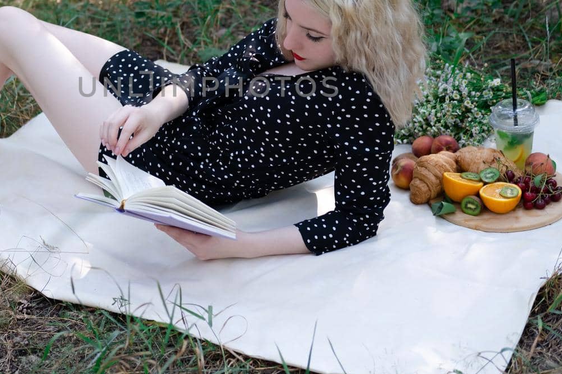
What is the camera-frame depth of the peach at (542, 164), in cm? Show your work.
Edges: (524, 164), (555, 164)
Actual size parallel to the image plane ≈ 10.9 cm
Size in pixels = 555 - 524 = 31 px
Focal length ≈ 800 px
Distance = focal length × actual size / size in pixels = 800 × 10.9 / 31 = 281.3 cm
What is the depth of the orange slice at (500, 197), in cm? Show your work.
Edges: (479, 193), (521, 193)
Actual size parallel to the image plane ≈ 14.3 cm
Size in pixels = 521 - 479 = 42 px
Distance = focal length × actual size / size in pixels = 800 × 14.3 / 42 = 272.4 cm
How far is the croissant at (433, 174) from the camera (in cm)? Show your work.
Edges: (429, 154), (429, 202)
Actual size parallel to the image plane ≈ 17.0 cm
Size in pixels = 202 - 154 = 48 px
Distance = focal length × actual size / size in pixels = 800 × 17.0 / 48 = 283.3 cm
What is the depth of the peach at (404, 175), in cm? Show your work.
Edges: (405, 157), (405, 189)
Actual size parallel to the image plane ≈ 11.8 cm
Size in pixels = 189 - 157 = 32 px
Distance = focal length × actual size / size in pixels = 800 × 11.8 / 32 = 295.0 cm
